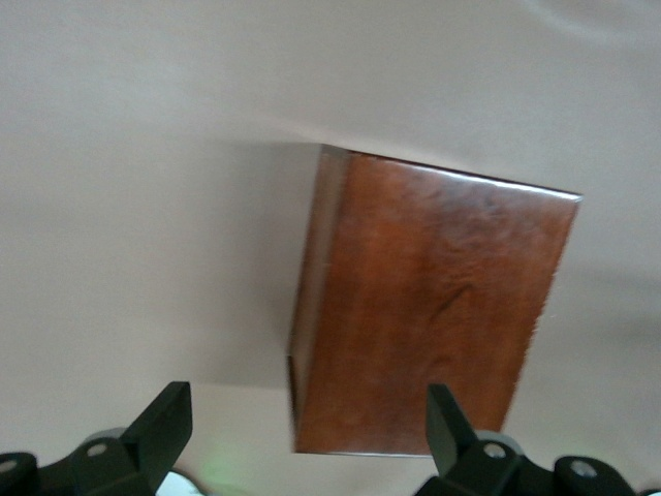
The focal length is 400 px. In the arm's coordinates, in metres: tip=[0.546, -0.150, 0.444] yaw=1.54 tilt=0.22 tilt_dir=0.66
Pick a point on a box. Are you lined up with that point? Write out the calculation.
Box: pixel (435, 311)
Spot straight below the gripper: (284, 218)
Offset right in the image: about 0.155 m
Offset up in the image: about -0.072 m
Image right, in the arm's axes = (cos(yaw), sin(yaw)) = (cos(1.54), sin(1.54)) = (0.031, 1.000)
Image up, in the arm's axes = (-sin(yaw), cos(yaw)) = (-1.000, 0.031)
Move = offset right * image right + offset up * image up = 0.155 * (0.031, 1.000) + (-0.072) * (-1.000, 0.031) = (0.077, 0.153) m
New position = tip + move = (0.546, -0.150) + (0.077, 0.153) = (0.623, 0.003) m
Length of the move = sqrt(0.077^2 + 0.153^2) = 0.171 m
Lined up (within 0.02 m)? 0.171 >= 0.02, so no
